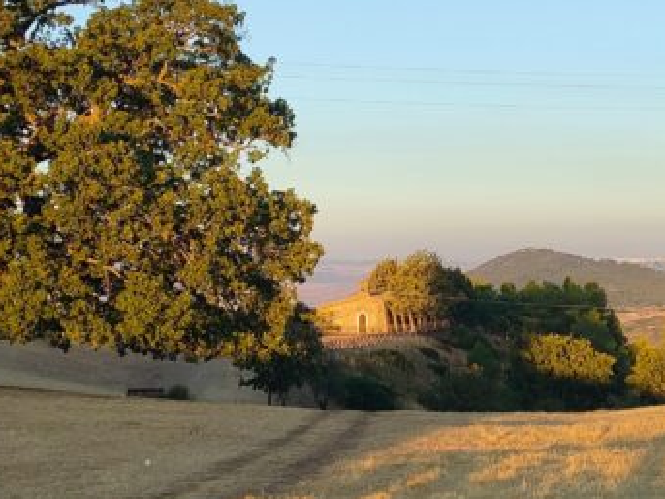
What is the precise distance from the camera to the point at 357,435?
26770mm

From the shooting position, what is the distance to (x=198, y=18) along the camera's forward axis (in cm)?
3556

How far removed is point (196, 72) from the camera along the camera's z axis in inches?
1350

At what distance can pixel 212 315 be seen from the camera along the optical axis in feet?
111

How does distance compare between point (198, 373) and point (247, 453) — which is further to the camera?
point (198, 373)

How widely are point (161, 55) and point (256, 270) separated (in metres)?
8.01

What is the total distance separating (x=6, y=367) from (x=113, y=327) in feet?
97.3

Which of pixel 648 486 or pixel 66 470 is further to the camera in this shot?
pixel 66 470

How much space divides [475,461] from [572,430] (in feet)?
23.7

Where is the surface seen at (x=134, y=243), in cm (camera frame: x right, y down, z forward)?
(-613, -19, 3226)

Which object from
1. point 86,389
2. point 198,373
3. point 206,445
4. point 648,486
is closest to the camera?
point 648,486

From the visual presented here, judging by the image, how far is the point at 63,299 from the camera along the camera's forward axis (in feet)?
105

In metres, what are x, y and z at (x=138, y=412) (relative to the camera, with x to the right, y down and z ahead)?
(-5.70, 4.81, 30.70)

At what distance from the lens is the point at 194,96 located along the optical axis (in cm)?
3423

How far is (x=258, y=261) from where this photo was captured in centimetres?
3502

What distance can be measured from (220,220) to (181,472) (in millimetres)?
14790

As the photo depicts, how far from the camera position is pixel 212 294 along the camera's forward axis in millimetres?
33277

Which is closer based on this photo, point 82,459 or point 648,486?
point 648,486

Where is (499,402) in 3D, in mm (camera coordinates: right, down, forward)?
(12694, 11676, 76507)

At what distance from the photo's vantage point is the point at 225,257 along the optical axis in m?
33.5

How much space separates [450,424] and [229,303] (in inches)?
341

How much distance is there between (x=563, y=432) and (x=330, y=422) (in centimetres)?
752

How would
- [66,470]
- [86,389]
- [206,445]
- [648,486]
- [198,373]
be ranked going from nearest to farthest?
1. [648,486]
2. [66,470]
3. [206,445]
4. [86,389]
5. [198,373]
